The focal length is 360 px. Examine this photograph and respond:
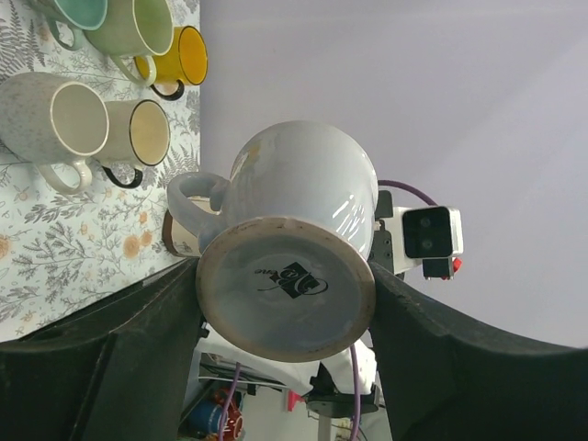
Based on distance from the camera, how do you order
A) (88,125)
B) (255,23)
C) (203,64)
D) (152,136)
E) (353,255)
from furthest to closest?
(255,23)
(203,64)
(152,136)
(88,125)
(353,255)

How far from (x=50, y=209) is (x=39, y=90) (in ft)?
0.536

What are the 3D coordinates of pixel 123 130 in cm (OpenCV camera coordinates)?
(-20.6, -11.8, 45.1)

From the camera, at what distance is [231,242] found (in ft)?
0.397

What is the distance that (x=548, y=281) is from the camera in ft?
2.258

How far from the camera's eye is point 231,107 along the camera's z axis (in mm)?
792

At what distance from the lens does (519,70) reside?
0.625 meters

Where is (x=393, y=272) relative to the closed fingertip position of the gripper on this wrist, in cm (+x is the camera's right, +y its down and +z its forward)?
(8.8, 2.2, 14.4)

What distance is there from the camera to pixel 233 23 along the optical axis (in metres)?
0.755

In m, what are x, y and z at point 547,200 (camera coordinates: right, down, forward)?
(0.480, -0.043, 0.656)

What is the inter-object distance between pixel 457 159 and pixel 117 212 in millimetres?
614

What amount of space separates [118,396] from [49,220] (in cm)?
46.5

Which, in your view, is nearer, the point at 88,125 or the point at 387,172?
the point at 88,125

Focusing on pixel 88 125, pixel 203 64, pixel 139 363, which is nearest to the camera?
pixel 139 363

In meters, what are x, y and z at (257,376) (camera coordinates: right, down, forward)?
(-0.071, 0.371, 0.875)

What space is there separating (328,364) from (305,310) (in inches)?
16.10

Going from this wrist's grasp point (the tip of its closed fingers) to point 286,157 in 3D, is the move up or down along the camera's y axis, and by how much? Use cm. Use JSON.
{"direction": "up", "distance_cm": 4.6}

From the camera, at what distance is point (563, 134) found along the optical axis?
626mm

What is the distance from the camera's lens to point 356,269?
0.124 meters

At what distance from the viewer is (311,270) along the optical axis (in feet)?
0.418

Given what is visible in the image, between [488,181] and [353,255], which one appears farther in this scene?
[488,181]

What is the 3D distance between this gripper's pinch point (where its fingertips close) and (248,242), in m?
0.033

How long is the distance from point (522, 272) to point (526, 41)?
0.420m

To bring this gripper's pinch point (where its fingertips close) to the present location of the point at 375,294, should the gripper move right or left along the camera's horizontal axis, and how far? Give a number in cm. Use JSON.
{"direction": "right", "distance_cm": 3.1}

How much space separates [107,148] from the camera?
0.469m

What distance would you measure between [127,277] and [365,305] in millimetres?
559

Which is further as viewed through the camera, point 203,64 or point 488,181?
point 488,181
